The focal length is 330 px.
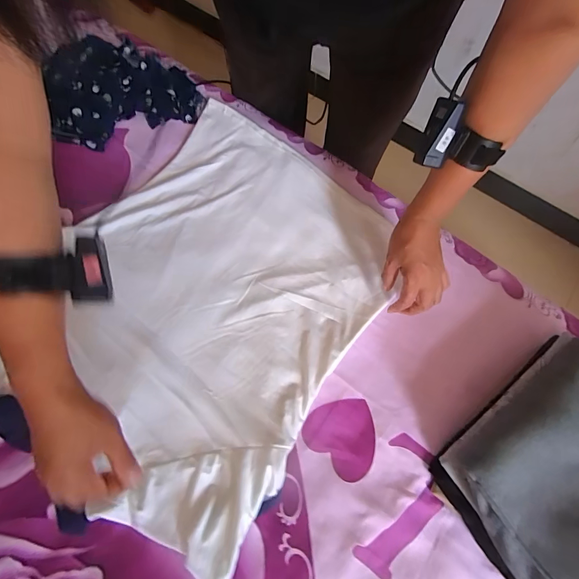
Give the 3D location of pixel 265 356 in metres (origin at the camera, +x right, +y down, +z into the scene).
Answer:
(-0.039, 0.108, 0.534)

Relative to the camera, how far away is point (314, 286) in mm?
566

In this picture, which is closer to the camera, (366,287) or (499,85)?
(499,85)

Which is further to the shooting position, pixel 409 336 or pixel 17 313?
pixel 409 336

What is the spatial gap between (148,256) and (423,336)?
0.496 metres

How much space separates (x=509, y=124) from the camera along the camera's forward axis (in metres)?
0.333

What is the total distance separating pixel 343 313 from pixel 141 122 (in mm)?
562

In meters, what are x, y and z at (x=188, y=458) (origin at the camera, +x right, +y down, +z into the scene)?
(-0.143, 0.240, 0.479)

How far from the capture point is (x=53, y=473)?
0.326 metres

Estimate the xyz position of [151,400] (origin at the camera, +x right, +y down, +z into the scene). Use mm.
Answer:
(-208, 168, 512)

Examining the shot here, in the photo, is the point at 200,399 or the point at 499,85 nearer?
the point at 499,85

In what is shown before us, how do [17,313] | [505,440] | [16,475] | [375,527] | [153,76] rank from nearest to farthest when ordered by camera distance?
[17,313], [505,440], [375,527], [16,475], [153,76]

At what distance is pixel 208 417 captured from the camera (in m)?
0.503

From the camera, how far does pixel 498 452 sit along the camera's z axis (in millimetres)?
398

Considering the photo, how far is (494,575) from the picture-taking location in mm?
422

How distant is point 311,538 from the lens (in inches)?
17.65

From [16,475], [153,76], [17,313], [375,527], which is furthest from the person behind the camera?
[153,76]

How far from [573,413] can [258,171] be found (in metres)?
0.600

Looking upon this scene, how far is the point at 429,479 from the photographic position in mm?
464

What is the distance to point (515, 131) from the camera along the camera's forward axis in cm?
33.8

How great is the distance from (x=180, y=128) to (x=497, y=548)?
83.9 centimetres

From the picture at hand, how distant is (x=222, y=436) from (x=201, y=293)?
230 mm

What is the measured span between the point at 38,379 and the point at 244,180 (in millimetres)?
446
